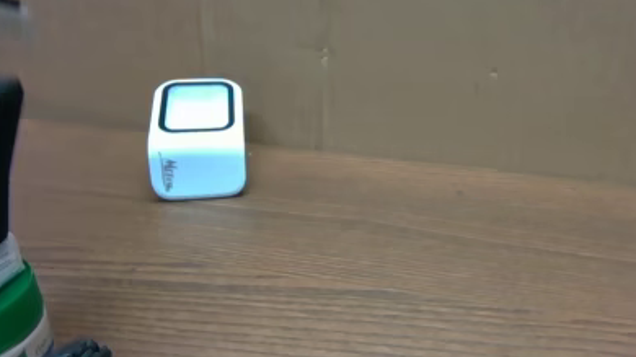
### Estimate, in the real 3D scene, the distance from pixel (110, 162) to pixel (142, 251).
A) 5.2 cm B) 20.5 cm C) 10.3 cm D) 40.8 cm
B)

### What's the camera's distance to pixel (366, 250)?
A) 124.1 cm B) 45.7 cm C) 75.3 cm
B)

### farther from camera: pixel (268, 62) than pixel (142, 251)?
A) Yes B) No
A)

